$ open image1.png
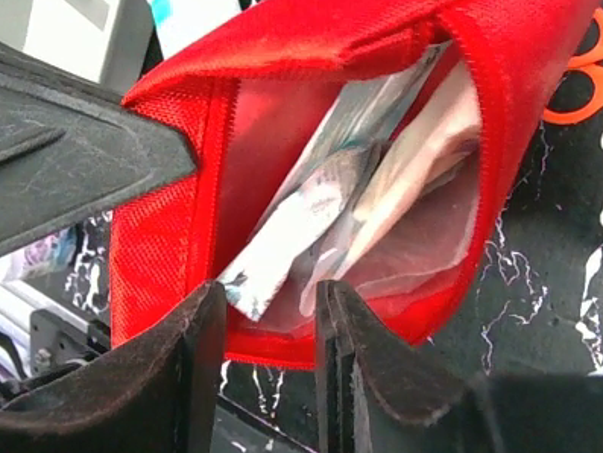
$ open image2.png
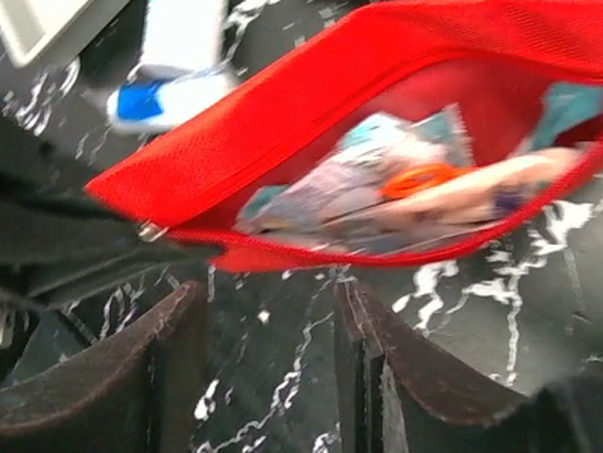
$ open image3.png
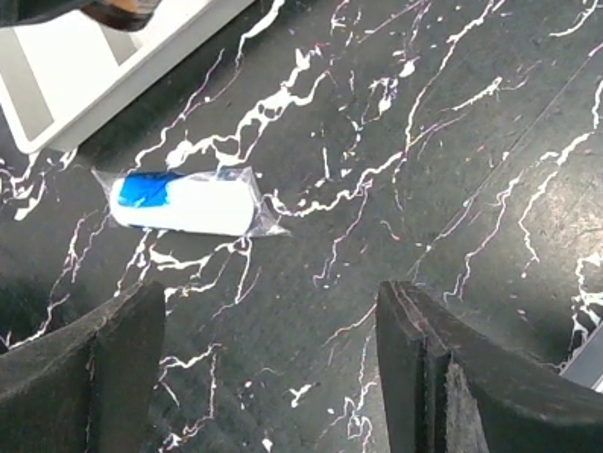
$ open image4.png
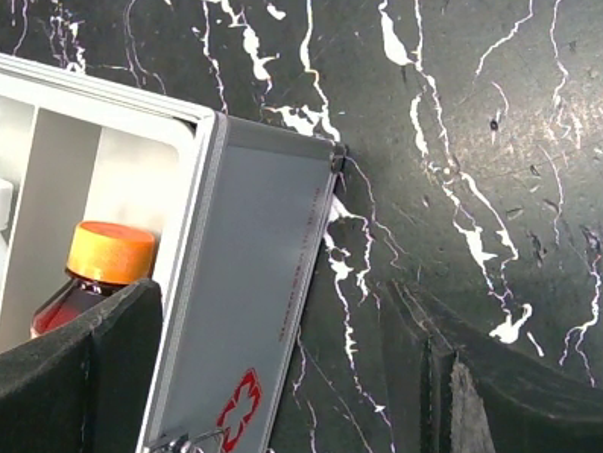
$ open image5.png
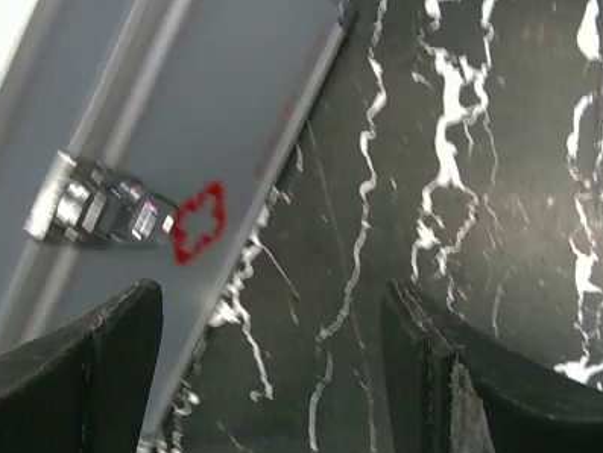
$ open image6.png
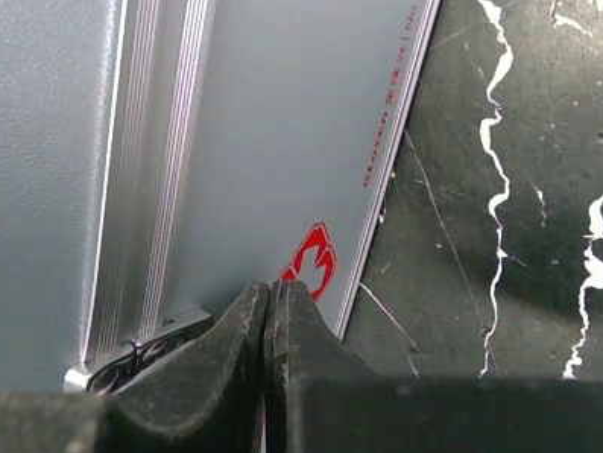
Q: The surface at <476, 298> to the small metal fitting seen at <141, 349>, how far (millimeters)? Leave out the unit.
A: 122
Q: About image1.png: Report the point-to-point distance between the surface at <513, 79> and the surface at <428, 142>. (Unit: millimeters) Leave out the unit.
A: 33
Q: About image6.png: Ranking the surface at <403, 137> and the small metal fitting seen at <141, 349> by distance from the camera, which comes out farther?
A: surface at <403, 137>
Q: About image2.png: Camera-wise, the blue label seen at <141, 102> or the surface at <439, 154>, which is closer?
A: surface at <439, 154>
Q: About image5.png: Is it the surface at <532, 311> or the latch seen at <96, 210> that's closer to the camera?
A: latch seen at <96, 210>
